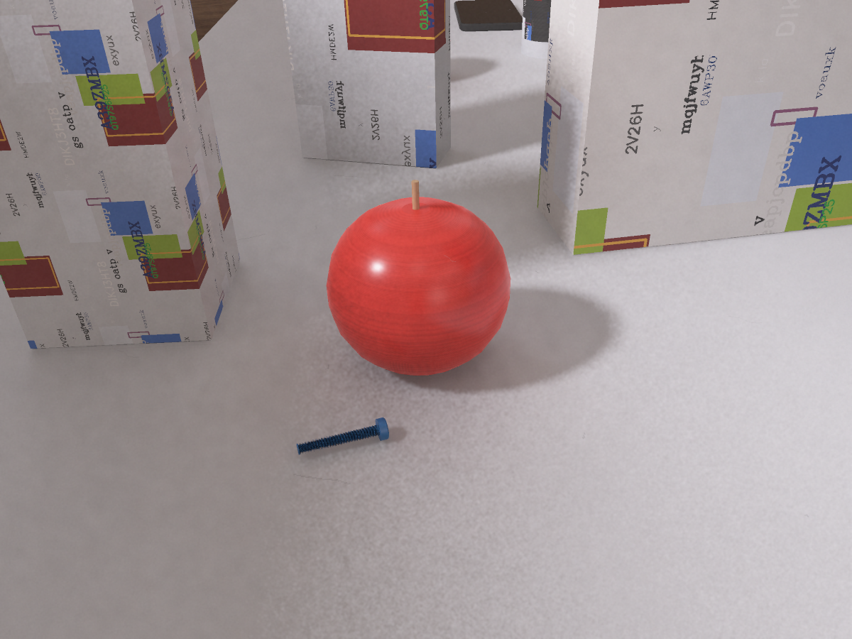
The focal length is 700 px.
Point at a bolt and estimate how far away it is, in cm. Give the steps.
Position in the image: (347, 437)
Endpoints: (298, 449), (388, 427)
Size in the image = √((388 - 298)² + (449 - 427)²) = 93 px
Real size ≈ 3.1 cm
Distance from the camera = focal length × real size / size in the image = 700 × 3.1 / 93 = 23.3 cm
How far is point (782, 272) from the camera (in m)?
0.33
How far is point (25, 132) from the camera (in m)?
0.24
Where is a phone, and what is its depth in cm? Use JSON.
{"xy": [487, 15], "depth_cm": 82.3}
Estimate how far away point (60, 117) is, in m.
0.24
